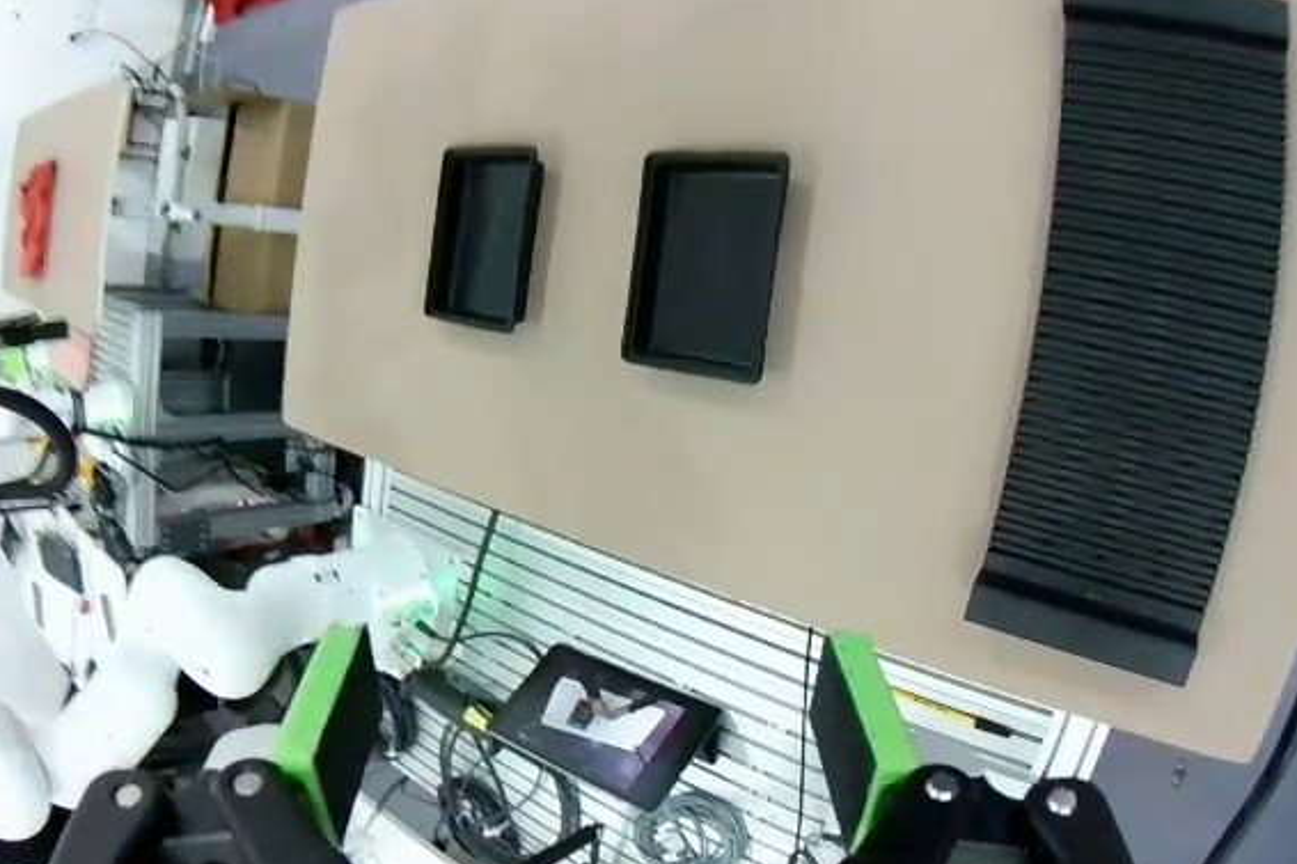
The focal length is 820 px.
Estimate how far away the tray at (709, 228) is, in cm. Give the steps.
True size ≈ 12.5 cm
Opposite edges: (635, 252), (774, 270)
Apparent size = √((774 - 635)² + (270 - 252)²) = 140 px
Depth = focal length · true size / apparent size = 820 · 12.5 / 140 = 73.2 cm
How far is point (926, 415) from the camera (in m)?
0.595
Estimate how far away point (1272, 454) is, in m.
0.424
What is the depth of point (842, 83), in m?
0.617
